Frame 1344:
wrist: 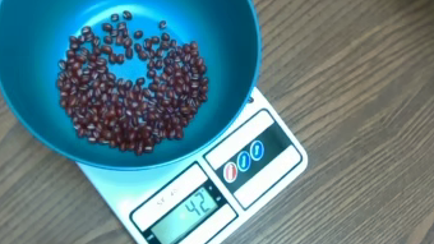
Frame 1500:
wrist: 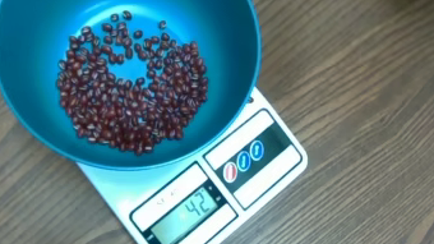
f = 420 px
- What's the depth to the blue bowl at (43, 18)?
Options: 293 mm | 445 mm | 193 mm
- 293 mm
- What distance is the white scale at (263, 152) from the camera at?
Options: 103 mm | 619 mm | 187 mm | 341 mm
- 341 mm
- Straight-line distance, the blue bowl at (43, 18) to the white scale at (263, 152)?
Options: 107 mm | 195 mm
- 195 mm
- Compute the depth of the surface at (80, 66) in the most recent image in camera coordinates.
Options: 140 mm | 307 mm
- 307 mm
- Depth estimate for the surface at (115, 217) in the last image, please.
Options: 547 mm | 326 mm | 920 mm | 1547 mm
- 326 mm
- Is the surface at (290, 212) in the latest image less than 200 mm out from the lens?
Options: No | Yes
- No
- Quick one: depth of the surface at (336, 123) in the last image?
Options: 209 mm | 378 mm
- 378 mm
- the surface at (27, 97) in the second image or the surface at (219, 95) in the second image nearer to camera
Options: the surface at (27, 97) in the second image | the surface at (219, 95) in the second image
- the surface at (27, 97) in the second image
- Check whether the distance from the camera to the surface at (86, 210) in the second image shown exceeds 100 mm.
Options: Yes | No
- Yes
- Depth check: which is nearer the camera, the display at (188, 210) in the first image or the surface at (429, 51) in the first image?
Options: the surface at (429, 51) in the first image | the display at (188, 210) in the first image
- the display at (188, 210) in the first image
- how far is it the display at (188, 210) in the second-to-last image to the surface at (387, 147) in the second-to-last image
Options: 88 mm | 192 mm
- 192 mm
